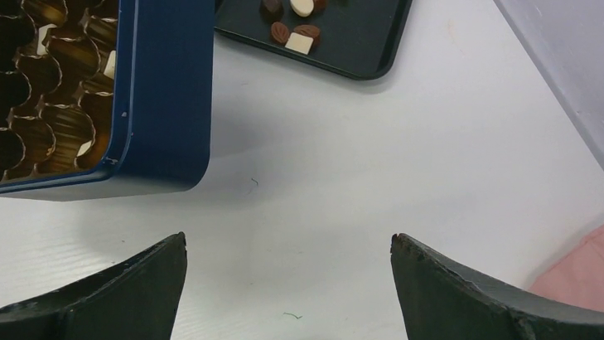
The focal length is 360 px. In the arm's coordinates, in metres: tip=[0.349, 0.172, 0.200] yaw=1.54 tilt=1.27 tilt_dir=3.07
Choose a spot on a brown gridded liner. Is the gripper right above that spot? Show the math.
Brown gridded liner: pixel (48, 114)
Going straight down, the gripper lands at: (266, 297)
Gap right in the picture ≈ -0.168 m
Gap up in the picture ≈ 0.117 m
Picture right, in the arm's axes = (cos(yaw), sin(yaw)) = (cos(1.54), sin(1.54)) = (0.031, 1.000)
Picture up, in the arm's axes = (-sin(yaw), cos(yaw)) = (-1.000, 0.031)
Move = gap right × picture right + gap up × picture up = -0.168 × (0.031, 1.000) + 0.117 × (-1.000, 0.031) = (-0.122, -0.164) m
Target = tip + move = (0.349, 0.172) + (-0.122, -0.164) = (0.227, 0.008) m
Distance to move = √((-0.122)² + (-0.164)²) = 0.204 m
Lined up (within 0.02 m)? 0.204 ≥ 0.02, so no
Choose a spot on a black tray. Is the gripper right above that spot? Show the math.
Black tray: pixel (359, 24)
Going straight down, the gripper lands at: (266, 297)
Gap right in the picture ≈ 0.112 m
Gap up in the picture ≈ 0.340 m
Picture right, in the arm's axes = (cos(yaw), sin(yaw)) = (cos(1.54), sin(1.54)) = (0.031, 1.000)
Picture up, in the arm's axes = (-sin(yaw), cos(yaw)) = (-1.000, 0.031)
Move = gap right × picture right + gap up × picture up = 0.112 × (0.031, 1.000) + 0.340 × (-1.000, 0.031) = (-0.337, 0.123) m
Target = tip + move = (0.349, 0.172) + (-0.337, 0.123) = (0.012, 0.295) m
Distance to move = √((-0.337)² + 0.123²) = 0.359 m
Lined up (within 0.02 m)? 0.359 ≥ 0.02, so no
